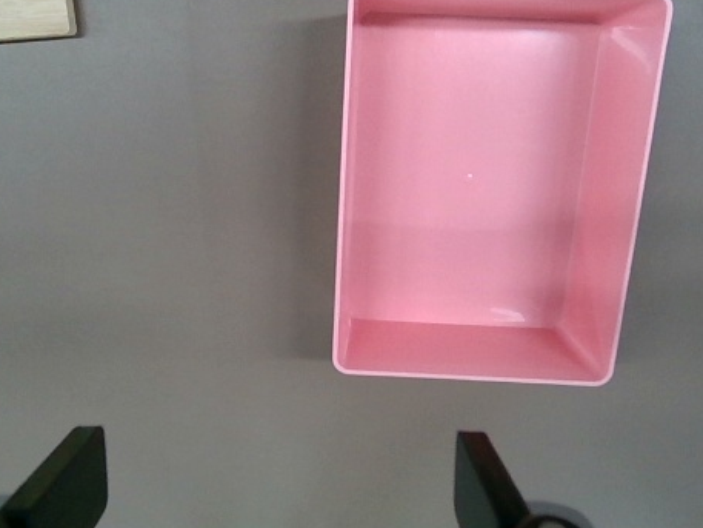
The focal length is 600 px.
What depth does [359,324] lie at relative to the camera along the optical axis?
60.6 centimetres

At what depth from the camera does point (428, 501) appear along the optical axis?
0.677m

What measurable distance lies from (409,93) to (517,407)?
34.4 centimetres

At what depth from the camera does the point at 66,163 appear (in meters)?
0.566

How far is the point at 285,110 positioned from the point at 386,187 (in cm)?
12.2

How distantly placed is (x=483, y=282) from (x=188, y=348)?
0.311 metres

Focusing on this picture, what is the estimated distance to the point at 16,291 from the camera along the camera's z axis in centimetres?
60.4

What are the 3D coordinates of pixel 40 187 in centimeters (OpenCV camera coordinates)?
(-30.9, -7.6, 57.2)

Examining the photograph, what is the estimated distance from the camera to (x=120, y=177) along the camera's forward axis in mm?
571

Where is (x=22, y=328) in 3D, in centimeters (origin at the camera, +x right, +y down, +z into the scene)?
(-34.7, 6.8, 61.5)

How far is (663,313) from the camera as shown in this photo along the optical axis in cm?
61.3

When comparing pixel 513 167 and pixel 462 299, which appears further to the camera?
pixel 462 299

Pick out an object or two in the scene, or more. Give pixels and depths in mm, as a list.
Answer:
- salmon-pink bin (493,353): 563 mm

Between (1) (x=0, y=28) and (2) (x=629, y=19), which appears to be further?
(1) (x=0, y=28)

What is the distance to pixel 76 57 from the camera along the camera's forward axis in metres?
0.537

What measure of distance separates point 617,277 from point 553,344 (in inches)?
4.21

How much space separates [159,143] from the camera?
22.10 inches
